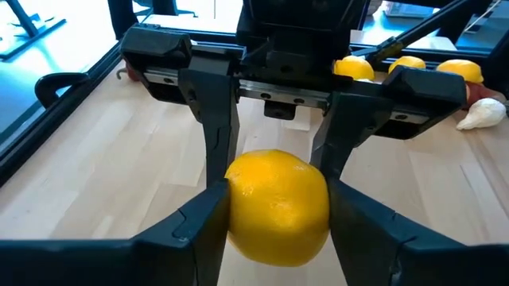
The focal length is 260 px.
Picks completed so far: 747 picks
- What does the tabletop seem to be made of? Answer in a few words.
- Light-coloured wood
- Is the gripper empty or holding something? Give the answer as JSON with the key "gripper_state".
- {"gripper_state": "holding something"}
- Tell me how far the end effector's fingertips are from the lemon seen at (277, 207).
- 0.018m
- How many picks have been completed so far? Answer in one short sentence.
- So far, 747 picks have been completed.
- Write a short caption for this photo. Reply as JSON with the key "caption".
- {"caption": "A black robot gripper holding a round yellow fruit above a wooden surface"}
